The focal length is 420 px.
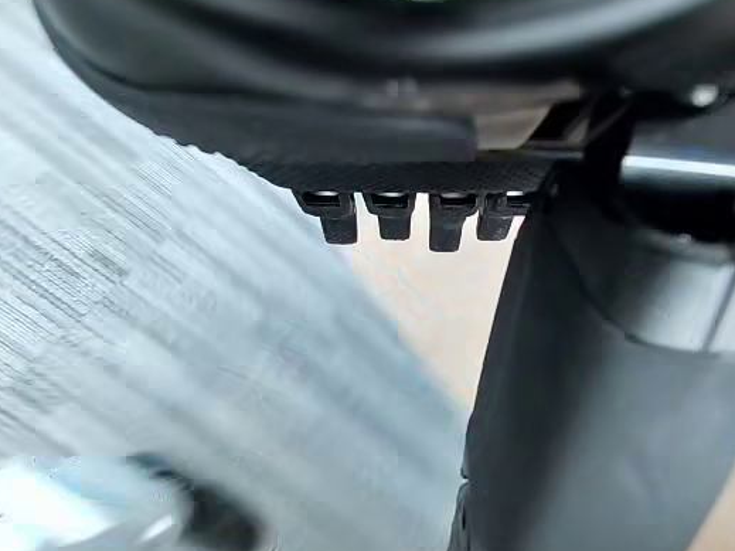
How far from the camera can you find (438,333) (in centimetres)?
68.4

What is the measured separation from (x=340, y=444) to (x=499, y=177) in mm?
582

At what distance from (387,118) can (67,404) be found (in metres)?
0.60

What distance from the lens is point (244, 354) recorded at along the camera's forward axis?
0.59 metres

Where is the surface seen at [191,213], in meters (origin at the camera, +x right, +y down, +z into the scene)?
(-0.232, -0.081, 0.612)

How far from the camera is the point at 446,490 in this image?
2.046 feet

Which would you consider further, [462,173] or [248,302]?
[248,302]

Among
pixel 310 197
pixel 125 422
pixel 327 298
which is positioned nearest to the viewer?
pixel 310 197

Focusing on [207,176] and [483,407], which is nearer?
[483,407]

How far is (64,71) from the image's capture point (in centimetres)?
61.0

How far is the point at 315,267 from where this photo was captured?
0.65 metres

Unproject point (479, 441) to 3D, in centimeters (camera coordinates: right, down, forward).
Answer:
(1.8, 2.7, 6.5)

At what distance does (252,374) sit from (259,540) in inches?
8.35

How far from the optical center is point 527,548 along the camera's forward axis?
0.06m

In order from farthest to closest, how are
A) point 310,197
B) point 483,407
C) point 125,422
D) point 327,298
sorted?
point 327,298, point 125,422, point 310,197, point 483,407

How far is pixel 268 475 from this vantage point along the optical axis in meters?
0.56

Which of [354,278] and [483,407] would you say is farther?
[354,278]

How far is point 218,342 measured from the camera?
0.58 metres

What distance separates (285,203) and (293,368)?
9.55 inches

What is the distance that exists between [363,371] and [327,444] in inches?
4.47

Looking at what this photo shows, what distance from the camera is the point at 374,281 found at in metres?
0.67

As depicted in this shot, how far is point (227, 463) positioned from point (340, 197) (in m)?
0.53

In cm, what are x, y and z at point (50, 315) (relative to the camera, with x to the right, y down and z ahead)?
(-36.3, 4.8, 53.3)
